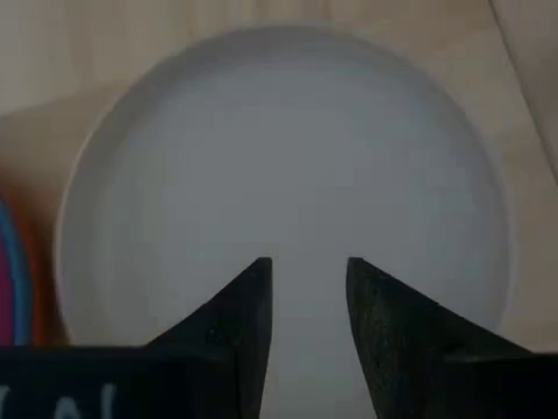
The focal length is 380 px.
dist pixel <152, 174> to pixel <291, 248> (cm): 8.3
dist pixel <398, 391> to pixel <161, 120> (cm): 17.2
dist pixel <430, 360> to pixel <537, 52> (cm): 25.9
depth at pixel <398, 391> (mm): 72
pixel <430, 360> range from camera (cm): 6.0
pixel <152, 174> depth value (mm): 199
